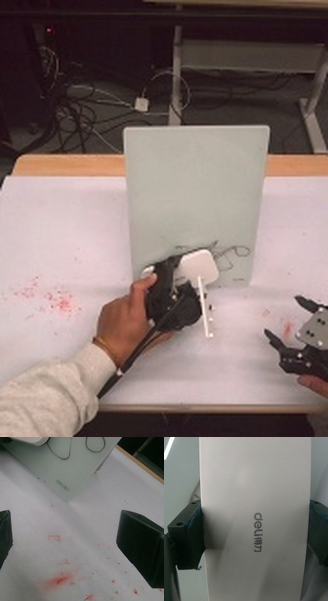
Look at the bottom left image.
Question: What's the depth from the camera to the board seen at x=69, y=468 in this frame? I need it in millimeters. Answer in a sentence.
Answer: From the lens, the board seen at x=69, y=468 is about 203 millimeters away.

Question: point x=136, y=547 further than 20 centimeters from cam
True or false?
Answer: false

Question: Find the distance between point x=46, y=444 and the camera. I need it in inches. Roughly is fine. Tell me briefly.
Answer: The range from the camera to point x=46, y=444 is 8 inches.

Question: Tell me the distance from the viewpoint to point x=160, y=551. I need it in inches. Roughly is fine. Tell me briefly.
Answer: The depth of point x=160, y=551 is 3 inches.

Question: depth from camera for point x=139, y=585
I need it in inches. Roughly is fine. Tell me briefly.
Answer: Point x=139, y=585 has a depth from the camera of 8 inches.

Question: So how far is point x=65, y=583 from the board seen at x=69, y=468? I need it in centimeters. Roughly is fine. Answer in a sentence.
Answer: A straight line from point x=65, y=583 to the board seen at x=69, y=468 would be 14 centimeters long.

